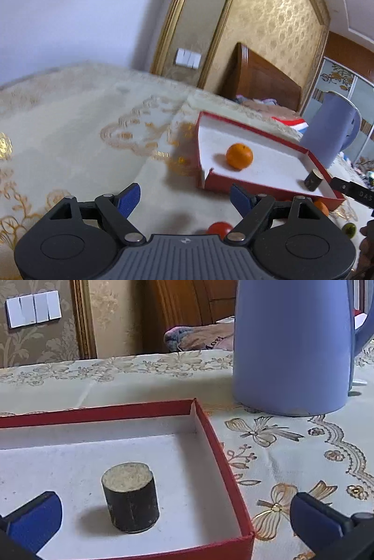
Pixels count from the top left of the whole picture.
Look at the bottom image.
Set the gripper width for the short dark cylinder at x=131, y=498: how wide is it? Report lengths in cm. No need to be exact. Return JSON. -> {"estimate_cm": 3}
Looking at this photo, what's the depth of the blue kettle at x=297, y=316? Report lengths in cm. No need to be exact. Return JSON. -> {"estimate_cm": 34}
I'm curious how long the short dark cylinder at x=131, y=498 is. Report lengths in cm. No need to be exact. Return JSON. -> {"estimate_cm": 5}
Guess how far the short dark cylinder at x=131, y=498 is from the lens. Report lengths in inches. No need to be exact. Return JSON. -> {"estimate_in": 8}
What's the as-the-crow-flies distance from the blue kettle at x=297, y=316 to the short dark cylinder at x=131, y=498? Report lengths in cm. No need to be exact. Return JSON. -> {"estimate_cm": 26}
